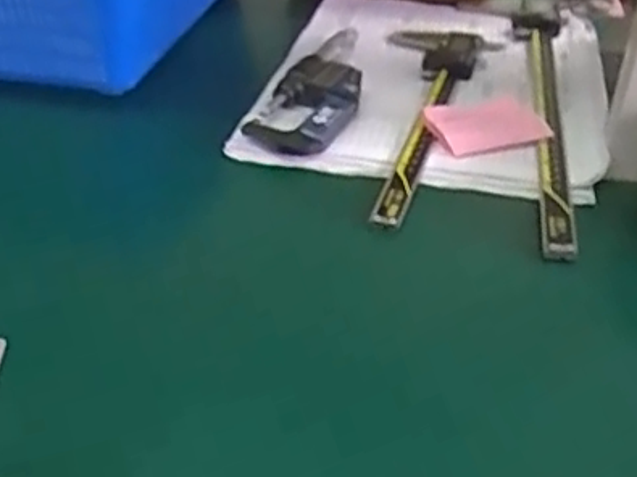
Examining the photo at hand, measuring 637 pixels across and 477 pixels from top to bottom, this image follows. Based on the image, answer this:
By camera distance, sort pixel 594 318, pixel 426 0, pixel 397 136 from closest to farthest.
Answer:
1. pixel 594 318
2. pixel 397 136
3. pixel 426 0

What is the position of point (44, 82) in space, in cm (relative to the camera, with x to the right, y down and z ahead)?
(-18.3, -10.4, 58.8)

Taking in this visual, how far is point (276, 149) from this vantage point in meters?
0.538

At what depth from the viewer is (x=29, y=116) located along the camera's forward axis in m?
0.591

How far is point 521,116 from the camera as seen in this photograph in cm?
57.7

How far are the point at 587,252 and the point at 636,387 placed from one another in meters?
0.076

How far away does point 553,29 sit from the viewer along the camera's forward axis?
698 mm

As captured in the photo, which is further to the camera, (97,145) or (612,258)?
(97,145)

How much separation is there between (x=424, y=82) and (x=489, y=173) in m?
0.120

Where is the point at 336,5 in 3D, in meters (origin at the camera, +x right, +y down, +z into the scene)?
(0.013, -0.192, 0.755)

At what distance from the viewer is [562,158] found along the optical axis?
536 mm

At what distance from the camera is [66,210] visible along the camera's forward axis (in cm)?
58.1

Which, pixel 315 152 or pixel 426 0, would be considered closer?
pixel 315 152

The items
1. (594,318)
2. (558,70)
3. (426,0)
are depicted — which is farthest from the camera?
(426,0)

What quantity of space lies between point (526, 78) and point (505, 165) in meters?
0.122

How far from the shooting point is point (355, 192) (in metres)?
0.533

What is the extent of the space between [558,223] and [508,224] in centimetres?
4.0

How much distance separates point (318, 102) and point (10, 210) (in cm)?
21.4

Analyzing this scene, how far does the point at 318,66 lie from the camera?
1.978 feet

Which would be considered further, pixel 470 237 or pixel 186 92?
pixel 186 92

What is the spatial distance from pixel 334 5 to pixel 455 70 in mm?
157

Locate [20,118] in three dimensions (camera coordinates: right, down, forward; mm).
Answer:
(-202, -81, 593)

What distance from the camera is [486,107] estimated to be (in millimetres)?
590
